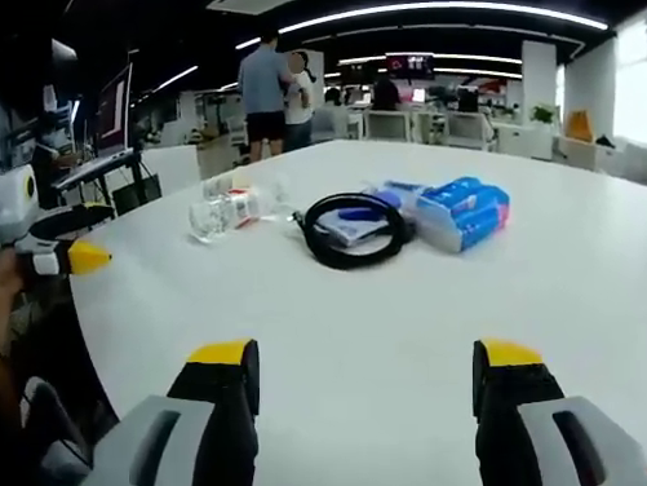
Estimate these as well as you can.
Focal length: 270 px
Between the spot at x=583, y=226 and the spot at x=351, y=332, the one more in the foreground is the spot at x=351, y=332.
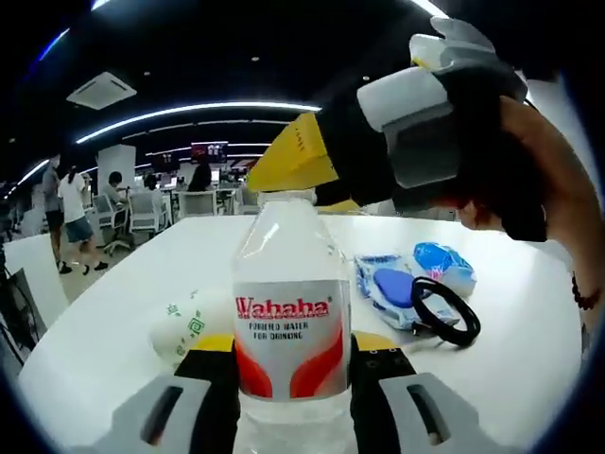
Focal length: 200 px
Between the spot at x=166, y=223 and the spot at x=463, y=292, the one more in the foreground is the spot at x=463, y=292.
